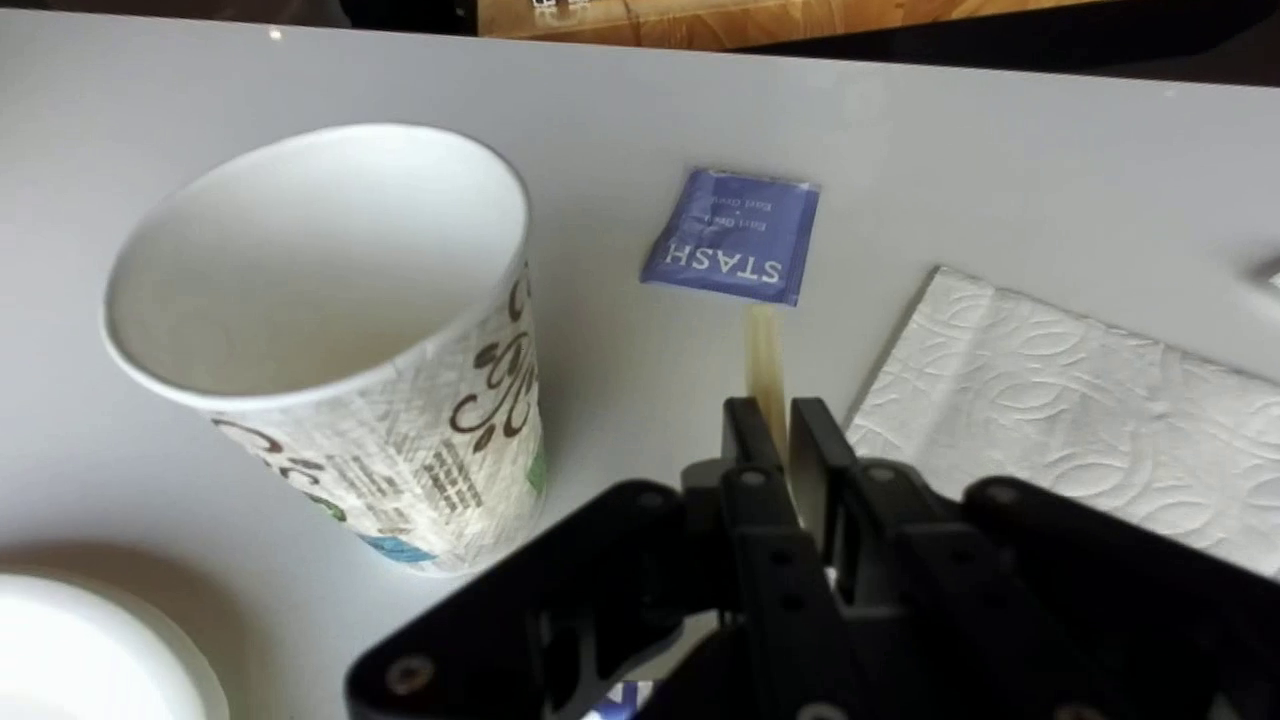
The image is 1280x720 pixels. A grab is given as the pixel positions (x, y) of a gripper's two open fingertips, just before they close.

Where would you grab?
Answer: [[302, 532], [564, 251]]

